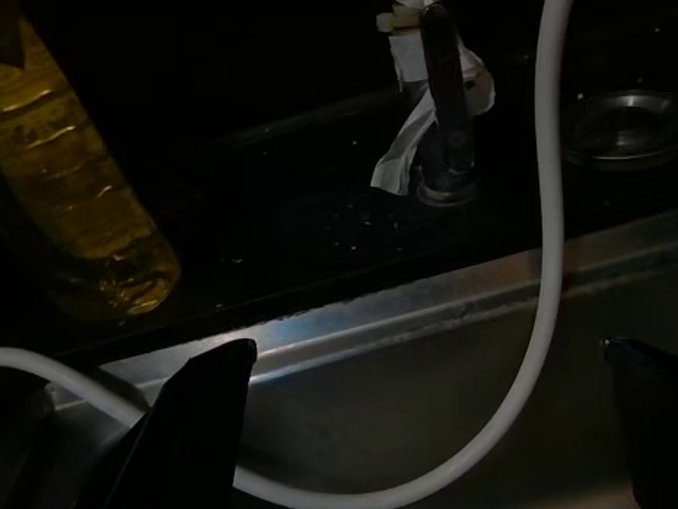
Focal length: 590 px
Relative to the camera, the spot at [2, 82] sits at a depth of 29.7 cm.
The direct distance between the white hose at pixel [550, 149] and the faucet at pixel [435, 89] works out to 6.2 cm.
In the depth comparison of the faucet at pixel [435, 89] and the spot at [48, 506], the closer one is the faucet at pixel [435, 89].
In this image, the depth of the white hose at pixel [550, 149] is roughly 26.5 cm.
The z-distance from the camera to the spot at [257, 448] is 34.5 cm.
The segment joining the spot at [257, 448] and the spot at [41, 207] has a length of 18.1 cm.
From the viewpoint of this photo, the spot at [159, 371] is 33.8 cm away.
